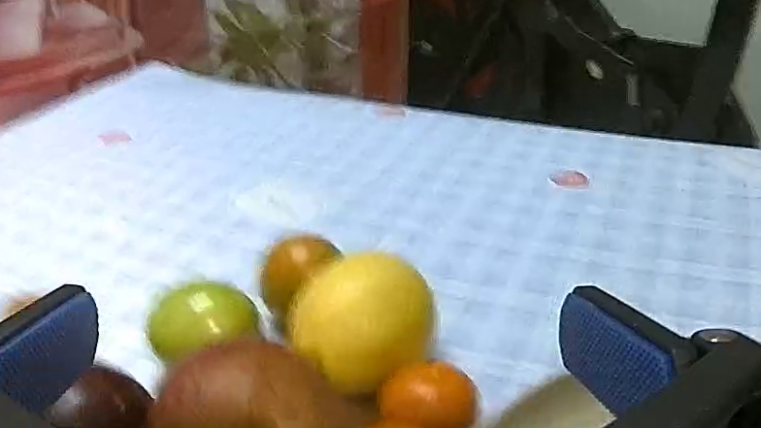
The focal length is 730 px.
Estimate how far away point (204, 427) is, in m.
0.193
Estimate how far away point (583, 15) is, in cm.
107.1
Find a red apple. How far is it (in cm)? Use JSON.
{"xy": [106, 408], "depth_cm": 20.6}
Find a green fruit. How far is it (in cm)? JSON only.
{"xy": [192, 315], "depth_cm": 27.7}
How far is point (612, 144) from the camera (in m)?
0.478
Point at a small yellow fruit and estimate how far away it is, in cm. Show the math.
Pixel: (365, 312)
Opposite edges: (327, 264), (393, 370)
Size in the image = √((393 − 327)² + (370 − 264)²) = 125 px
Physical size ≈ 4.8 cm
Distance = focal length × physical size / size in the image = 730 × 4.8 / 125 = 28.0 cm
